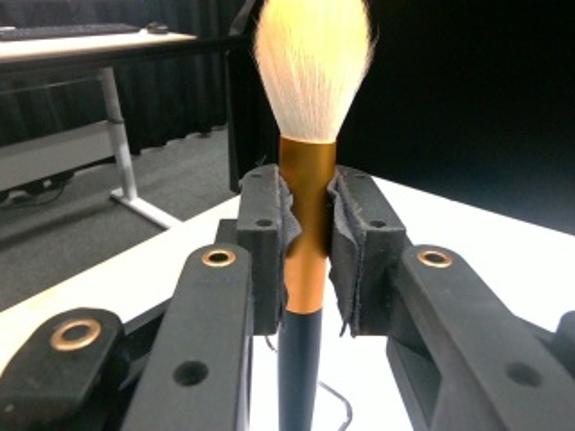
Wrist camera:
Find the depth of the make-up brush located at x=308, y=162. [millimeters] Around 103 mm
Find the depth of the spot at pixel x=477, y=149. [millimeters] Around 482 mm
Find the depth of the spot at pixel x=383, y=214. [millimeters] Around 89 mm
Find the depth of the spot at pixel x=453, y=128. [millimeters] Around 495 mm
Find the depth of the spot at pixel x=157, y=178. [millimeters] Around 2054 mm
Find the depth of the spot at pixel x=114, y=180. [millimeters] Around 2038 mm
